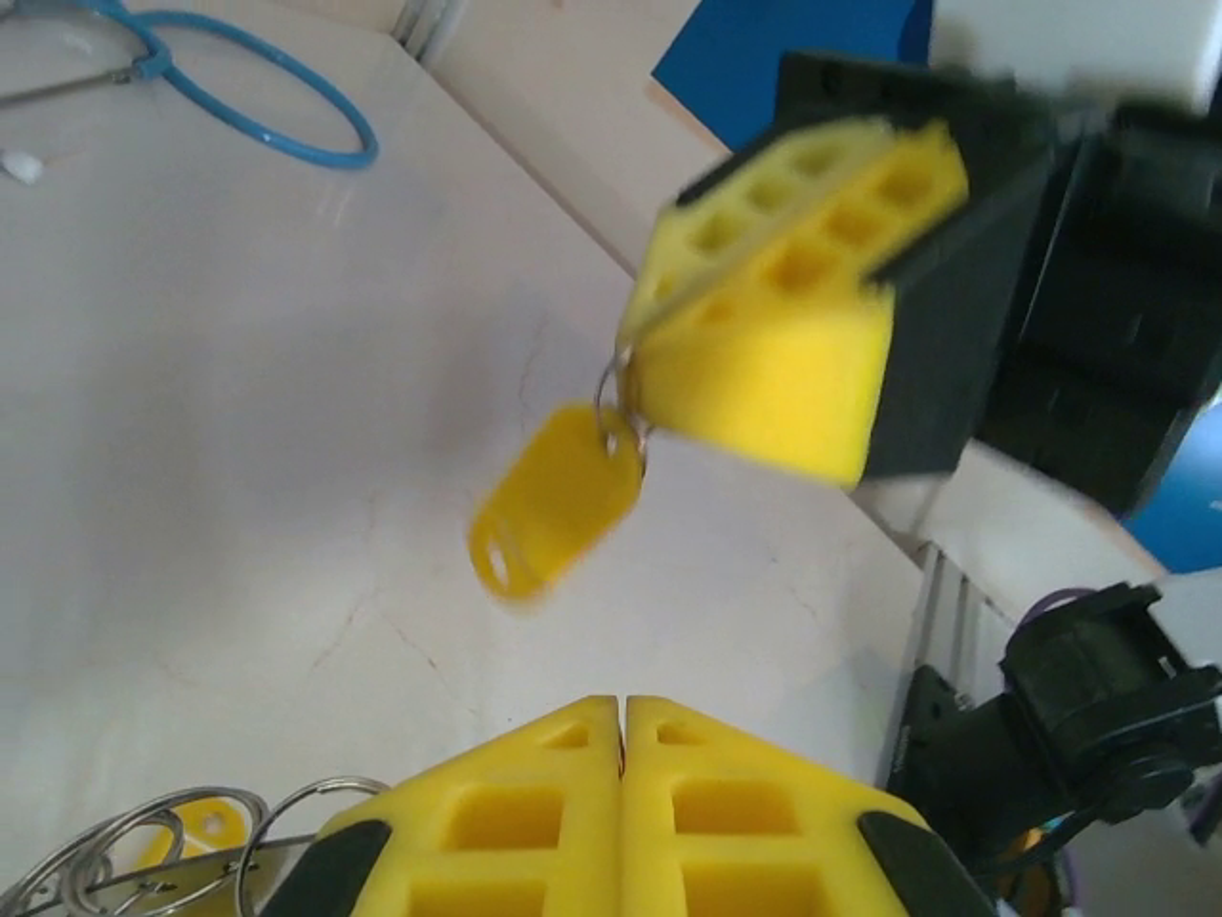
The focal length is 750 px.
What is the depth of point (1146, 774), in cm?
32.4
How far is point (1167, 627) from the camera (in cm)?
34.3
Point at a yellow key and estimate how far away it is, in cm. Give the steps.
Position in the image: (554, 501)
Opposite edges: (510, 469), (595, 543)
Size in the image = √((595 - 510)² + (543 - 469)²) = 113 px
Physical size ≈ 1.9 cm
Distance = focal length · physical size / size in the image = 750 · 1.9 / 113 = 12.6 cm
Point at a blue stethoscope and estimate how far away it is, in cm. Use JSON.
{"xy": [251, 86], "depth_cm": 48.8}
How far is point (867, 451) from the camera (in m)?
0.12
